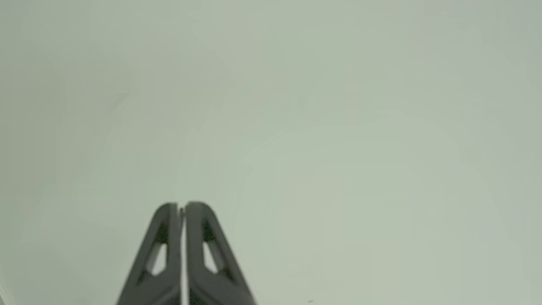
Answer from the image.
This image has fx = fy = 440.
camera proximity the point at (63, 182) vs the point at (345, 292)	the point at (63, 182)
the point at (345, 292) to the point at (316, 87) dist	354 millimetres
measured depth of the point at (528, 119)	608 millimetres
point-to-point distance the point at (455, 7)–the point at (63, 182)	545 millimetres
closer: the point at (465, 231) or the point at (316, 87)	the point at (316, 87)
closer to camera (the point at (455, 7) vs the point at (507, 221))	the point at (455, 7)
